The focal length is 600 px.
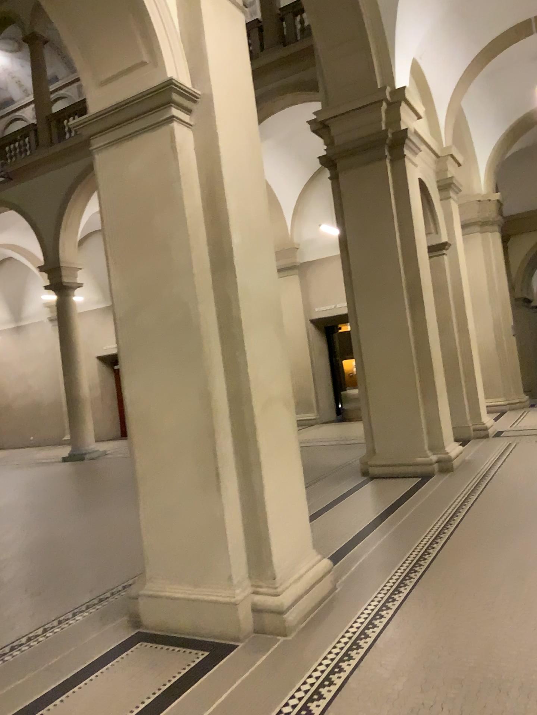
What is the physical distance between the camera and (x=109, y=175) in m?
3.79

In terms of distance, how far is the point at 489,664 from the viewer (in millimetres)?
2727

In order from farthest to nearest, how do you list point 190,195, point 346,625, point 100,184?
point 100,184
point 190,195
point 346,625

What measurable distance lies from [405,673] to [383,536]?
2028mm

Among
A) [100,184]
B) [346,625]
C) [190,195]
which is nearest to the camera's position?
[346,625]

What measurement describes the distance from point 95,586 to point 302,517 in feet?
5.75

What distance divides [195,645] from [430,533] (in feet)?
7.07

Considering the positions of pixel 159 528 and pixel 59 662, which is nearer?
pixel 59 662

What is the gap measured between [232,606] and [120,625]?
0.83 metres

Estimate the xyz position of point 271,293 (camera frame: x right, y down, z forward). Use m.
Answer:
(0.03, -0.37, 3.86)

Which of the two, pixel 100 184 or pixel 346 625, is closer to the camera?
pixel 346 625

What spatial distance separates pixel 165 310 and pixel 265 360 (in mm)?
690

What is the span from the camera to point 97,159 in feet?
12.6

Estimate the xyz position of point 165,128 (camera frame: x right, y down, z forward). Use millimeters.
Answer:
(-614, -1329, 3580)

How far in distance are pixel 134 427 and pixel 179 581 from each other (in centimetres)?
97

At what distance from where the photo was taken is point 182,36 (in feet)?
11.9

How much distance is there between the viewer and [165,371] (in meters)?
3.58

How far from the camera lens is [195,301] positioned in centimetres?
348

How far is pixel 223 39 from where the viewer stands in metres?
3.80

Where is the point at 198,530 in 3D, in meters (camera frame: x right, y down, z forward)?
(-0.41, 1.07, 3.53)

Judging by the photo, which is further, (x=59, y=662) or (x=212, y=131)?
(x=212, y=131)

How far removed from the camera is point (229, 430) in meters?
3.54

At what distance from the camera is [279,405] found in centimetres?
375
